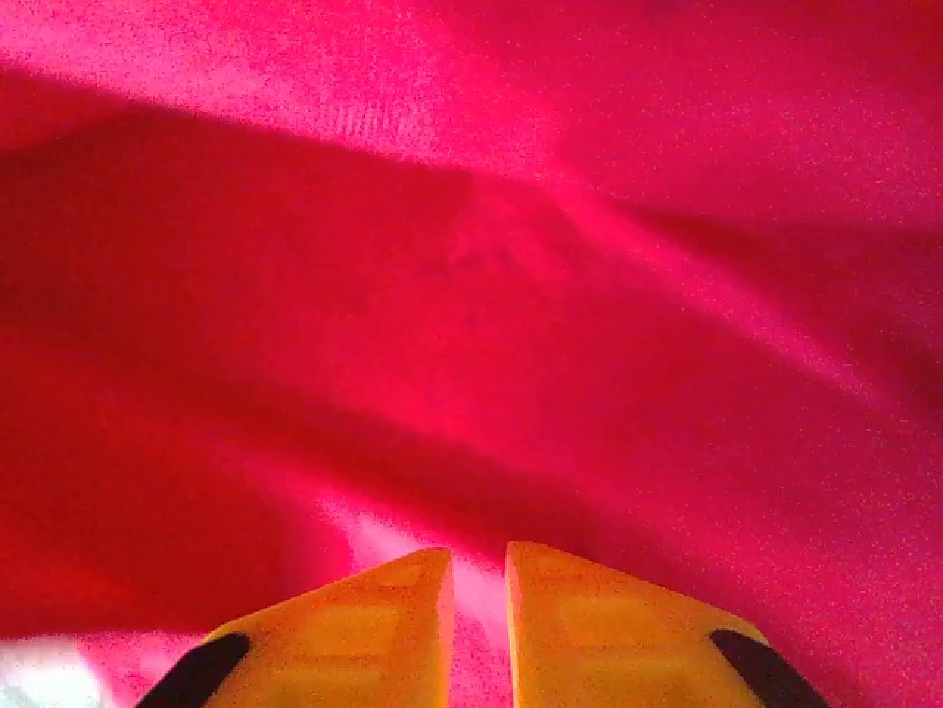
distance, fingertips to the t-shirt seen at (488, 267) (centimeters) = 6.8
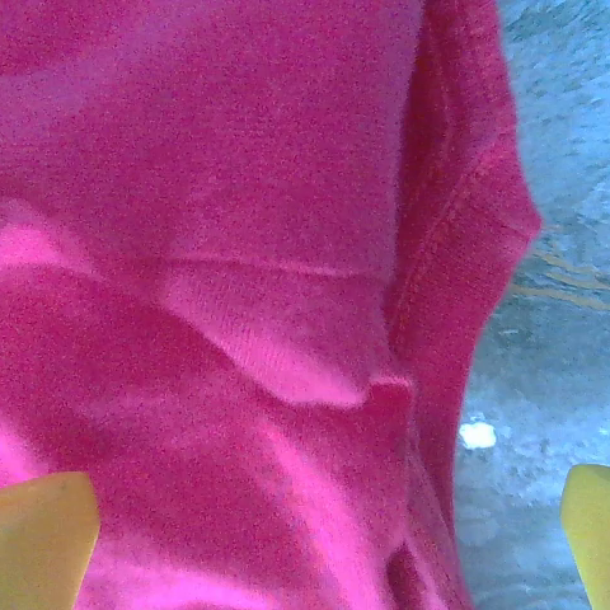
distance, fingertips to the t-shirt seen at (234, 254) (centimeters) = 4.8
